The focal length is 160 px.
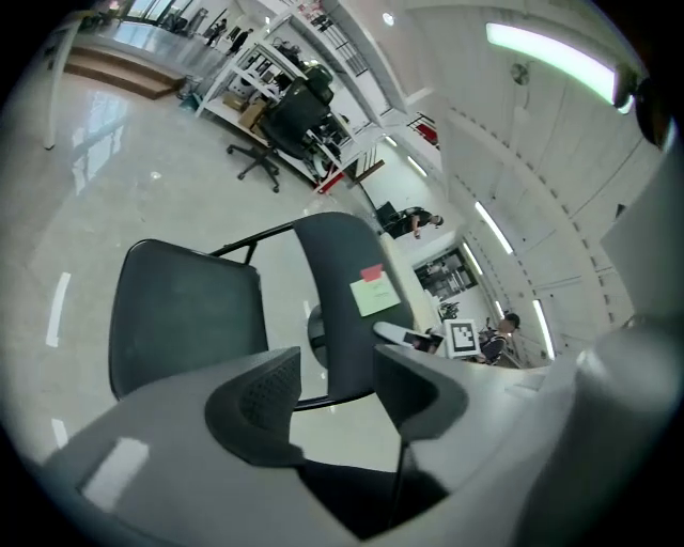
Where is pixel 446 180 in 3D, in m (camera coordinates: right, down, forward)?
(2.977, -2.502, 3.604)

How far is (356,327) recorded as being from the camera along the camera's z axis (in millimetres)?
302

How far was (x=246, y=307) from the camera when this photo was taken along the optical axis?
42.2cm

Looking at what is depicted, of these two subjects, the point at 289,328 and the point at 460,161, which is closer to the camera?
the point at 289,328

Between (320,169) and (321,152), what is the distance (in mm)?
365

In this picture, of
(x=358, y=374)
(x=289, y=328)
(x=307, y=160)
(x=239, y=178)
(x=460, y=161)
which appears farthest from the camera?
(x=460, y=161)

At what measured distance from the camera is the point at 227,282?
40.5cm

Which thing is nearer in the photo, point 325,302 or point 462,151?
point 325,302

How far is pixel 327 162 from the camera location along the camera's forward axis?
7.803 ft

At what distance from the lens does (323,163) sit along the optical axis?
2225mm

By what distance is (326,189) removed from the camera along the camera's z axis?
8.479 ft

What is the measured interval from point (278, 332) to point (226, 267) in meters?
0.633

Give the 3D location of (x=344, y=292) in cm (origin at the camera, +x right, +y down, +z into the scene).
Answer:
(1.5, 4.5, 34.2)

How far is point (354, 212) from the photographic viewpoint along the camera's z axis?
3.892 m

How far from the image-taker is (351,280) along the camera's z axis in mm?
352

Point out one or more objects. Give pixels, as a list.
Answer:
- seat (188, 315)

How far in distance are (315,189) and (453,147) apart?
10.824 feet

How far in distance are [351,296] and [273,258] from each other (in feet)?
3.260
